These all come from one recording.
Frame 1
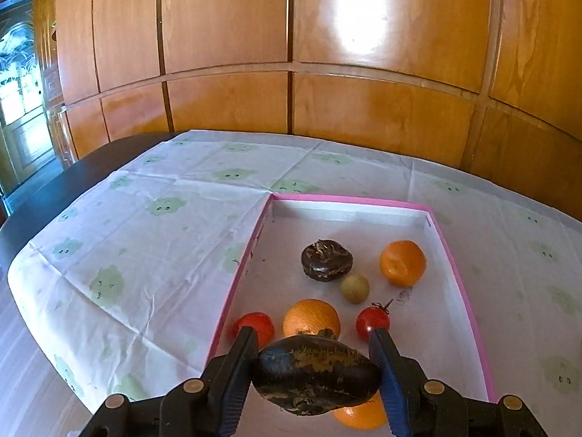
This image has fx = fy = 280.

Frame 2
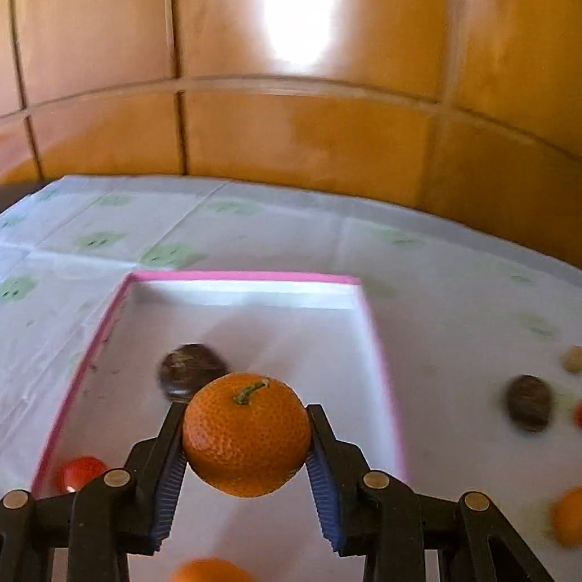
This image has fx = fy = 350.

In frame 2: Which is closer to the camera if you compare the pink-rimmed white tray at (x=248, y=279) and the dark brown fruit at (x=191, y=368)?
the dark brown fruit
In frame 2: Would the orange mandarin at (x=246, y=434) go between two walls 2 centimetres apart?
no
